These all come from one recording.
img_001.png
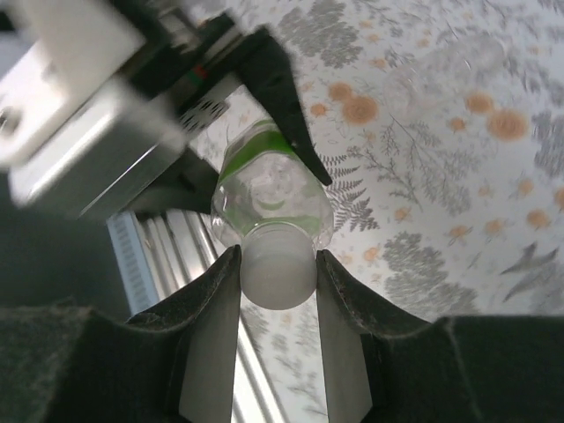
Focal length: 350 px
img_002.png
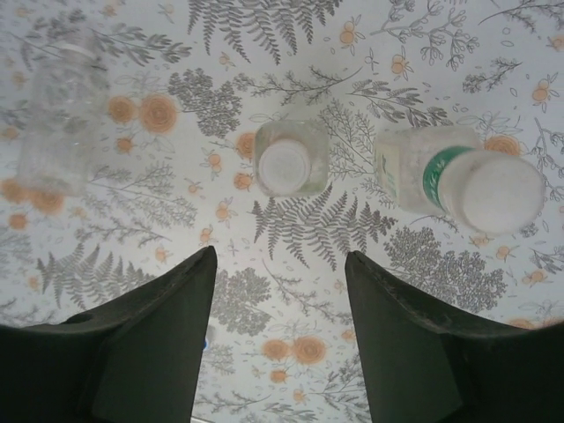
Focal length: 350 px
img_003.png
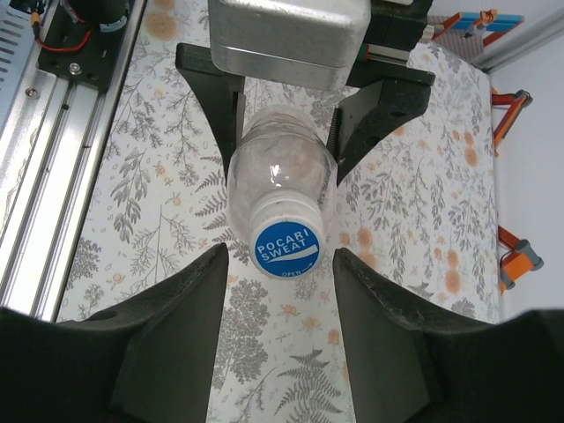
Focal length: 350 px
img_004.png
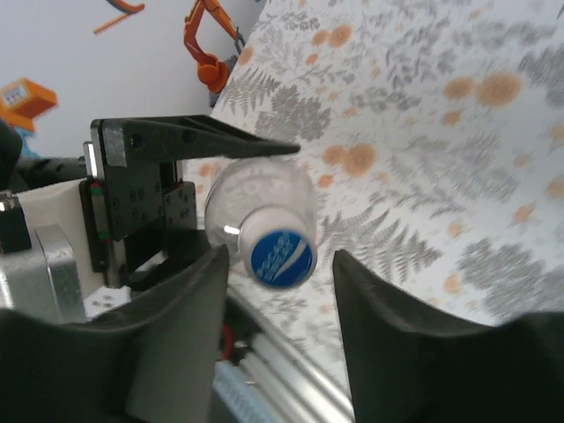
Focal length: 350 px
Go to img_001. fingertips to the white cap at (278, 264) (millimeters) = 15
